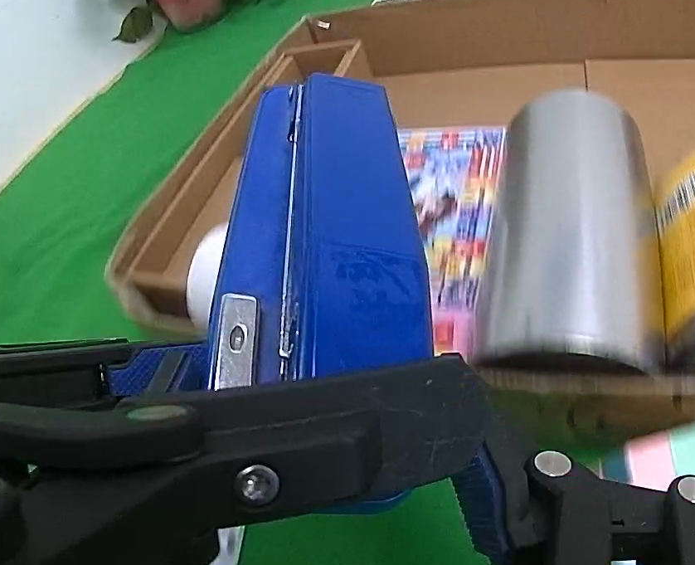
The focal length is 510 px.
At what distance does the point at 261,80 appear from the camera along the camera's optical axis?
415mm

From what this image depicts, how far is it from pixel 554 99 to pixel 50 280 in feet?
1.571

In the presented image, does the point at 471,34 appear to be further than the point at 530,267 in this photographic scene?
Yes

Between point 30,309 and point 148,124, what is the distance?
317 millimetres

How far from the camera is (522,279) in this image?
0.190 meters

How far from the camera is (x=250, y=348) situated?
0.420ft

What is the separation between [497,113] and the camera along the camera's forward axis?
387mm

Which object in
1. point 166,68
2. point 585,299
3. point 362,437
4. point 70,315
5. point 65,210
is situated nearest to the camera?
point 362,437

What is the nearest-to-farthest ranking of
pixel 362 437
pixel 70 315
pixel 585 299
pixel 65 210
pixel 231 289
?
pixel 362 437 → pixel 231 289 → pixel 585 299 → pixel 70 315 → pixel 65 210

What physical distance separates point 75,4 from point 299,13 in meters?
0.458

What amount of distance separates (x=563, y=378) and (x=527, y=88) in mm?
310

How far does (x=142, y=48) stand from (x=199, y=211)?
2.641 ft

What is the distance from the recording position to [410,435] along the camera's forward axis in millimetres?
69

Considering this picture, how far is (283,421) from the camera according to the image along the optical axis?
6.5 centimetres

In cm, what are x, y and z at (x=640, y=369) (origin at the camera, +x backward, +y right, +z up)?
(-16.0, 10.5, -3.3)

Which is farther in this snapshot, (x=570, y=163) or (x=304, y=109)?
(x=570, y=163)

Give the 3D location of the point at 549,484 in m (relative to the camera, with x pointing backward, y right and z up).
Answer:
(-0.071, 0.032, -0.032)

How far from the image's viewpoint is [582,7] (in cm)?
35.6

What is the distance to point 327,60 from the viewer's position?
1.389ft

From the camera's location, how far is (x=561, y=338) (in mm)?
165

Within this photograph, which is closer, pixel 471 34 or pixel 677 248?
pixel 677 248

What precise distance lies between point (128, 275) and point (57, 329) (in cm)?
16.8

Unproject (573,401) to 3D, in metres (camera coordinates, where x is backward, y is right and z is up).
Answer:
(-0.174, 0.084, -0.045)
